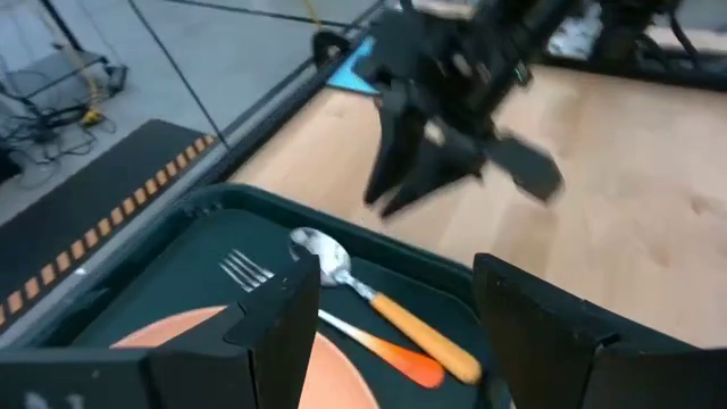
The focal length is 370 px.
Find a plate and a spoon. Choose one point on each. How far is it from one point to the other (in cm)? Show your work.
Plate: at (336, 390), depth ≈ 26.8 cm
Spoon: at (311, 242), depth ≈ 36.1 cm
Offset across the image ≈ 10.4 cm
Depth offset = 36.1 − 26.8 = 9.3 cm
Distance = √(offset across the image² + depth offset²) = √(10.4² + 9.3²) = 14.0 cm
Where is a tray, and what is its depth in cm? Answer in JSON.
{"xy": [163, 278], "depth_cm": 36.1}
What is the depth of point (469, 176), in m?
0.267
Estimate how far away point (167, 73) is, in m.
2.545
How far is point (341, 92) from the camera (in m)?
0.549
